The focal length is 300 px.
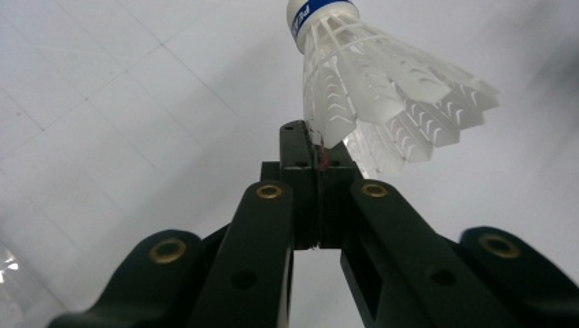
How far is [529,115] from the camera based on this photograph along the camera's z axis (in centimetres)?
24.0

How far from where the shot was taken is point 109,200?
0.567 feet

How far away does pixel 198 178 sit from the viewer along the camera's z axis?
0.606ft

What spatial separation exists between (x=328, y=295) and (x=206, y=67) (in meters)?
0.170

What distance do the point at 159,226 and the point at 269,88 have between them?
11.5 centimetres

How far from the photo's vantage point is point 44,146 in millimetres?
174

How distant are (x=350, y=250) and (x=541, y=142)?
0.795 feet

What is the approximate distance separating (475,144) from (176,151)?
0.713 ft

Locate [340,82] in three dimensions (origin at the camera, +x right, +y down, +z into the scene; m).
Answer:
(0.015, -0.024, 0.086)

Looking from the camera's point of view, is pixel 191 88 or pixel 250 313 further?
pixel 191 88

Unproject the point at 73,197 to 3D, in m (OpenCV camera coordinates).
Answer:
(-0.125, 0.020, 0.170)

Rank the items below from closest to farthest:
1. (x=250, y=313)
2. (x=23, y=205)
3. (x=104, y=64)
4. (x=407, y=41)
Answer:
(x=250, y=313), (x=23, y=205), (x=104, y=64), (x=407, y=41)

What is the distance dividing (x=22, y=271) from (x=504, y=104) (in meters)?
0.345

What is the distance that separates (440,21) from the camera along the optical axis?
0.825ft

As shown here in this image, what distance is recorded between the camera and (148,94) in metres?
0.193

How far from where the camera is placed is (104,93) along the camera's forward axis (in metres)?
0.188

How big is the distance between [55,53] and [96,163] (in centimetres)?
8.0

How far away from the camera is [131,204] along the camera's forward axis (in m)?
0.174

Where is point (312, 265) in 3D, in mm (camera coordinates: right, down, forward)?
(15, 63, 183)

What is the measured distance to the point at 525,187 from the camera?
0.728 feet

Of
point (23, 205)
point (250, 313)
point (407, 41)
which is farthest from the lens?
point (407, 41)

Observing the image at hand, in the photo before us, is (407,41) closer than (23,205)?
No

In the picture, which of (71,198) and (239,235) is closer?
(239,235)
